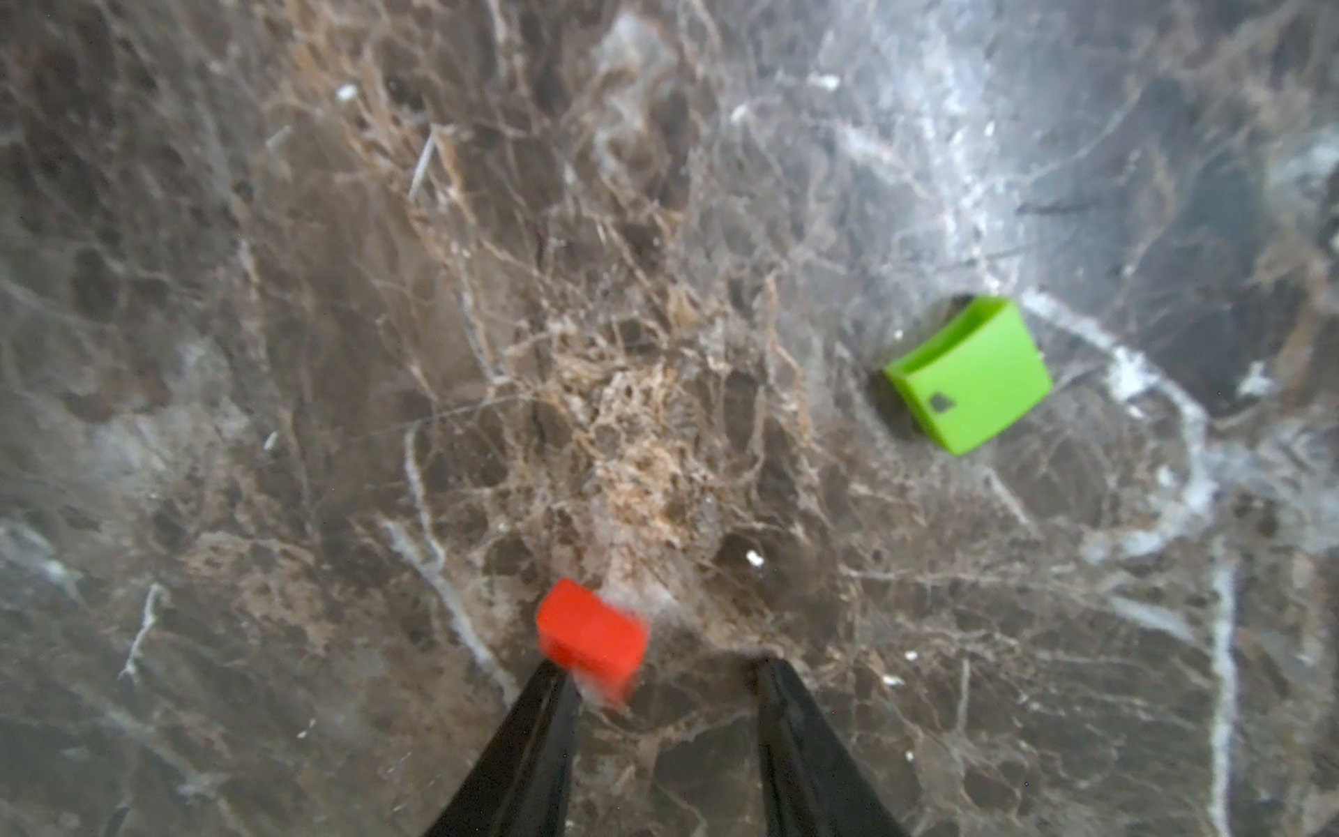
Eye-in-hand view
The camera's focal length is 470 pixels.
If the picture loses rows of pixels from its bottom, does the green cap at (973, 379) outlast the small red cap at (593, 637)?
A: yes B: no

A: yes

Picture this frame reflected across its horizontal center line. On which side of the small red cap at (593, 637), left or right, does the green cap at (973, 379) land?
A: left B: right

B: right

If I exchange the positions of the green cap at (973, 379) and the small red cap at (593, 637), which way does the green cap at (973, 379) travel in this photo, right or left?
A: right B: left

B: left

